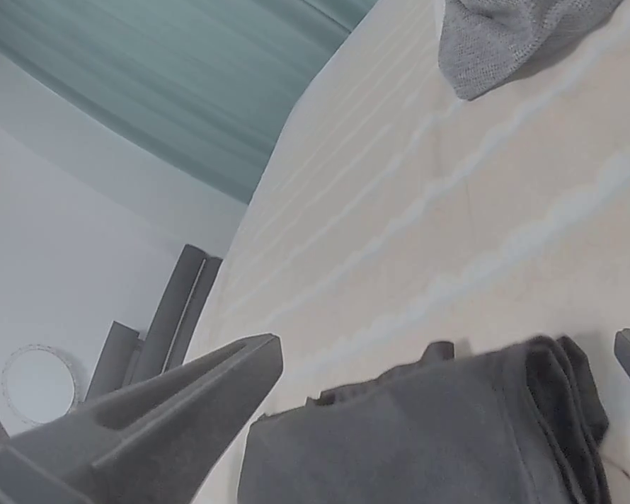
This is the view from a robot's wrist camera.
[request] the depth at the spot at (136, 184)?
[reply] 2.47 m
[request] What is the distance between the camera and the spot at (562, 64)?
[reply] 0.15 m
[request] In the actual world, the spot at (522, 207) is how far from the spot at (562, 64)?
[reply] 0.09 m
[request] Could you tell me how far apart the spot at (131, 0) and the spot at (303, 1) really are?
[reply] 0.95 m
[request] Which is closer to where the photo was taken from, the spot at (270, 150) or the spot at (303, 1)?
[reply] the spot at (303, 1)
